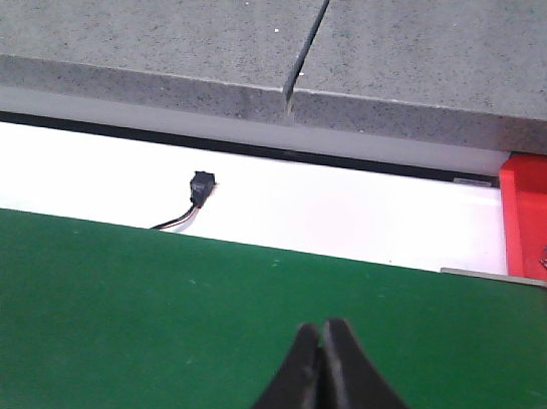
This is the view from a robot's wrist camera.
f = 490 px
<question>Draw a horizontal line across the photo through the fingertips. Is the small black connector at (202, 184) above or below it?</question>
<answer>Above.</answer>
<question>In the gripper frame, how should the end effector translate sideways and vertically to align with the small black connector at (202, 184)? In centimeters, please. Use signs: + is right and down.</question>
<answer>(-12.2, 6.4)</answer>
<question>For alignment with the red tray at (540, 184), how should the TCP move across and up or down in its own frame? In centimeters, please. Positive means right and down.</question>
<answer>(21.5, 6.4)</answer>
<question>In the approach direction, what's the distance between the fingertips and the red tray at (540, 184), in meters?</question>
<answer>0.380</answer>
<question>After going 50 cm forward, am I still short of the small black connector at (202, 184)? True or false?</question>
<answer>False.</answer>
